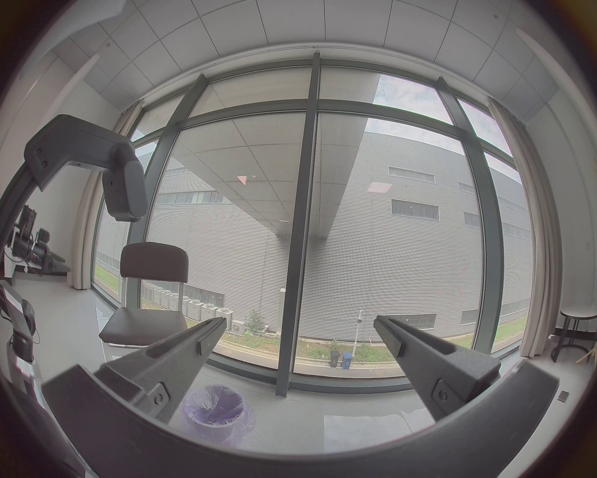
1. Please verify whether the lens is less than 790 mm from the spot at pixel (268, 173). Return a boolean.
false
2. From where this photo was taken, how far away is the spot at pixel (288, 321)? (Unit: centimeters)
about 73.8 cm
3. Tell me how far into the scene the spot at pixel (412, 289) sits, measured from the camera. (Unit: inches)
about 32.1 in
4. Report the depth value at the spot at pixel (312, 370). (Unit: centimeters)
about 83.1 cm
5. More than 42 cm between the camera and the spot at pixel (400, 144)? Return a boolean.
true
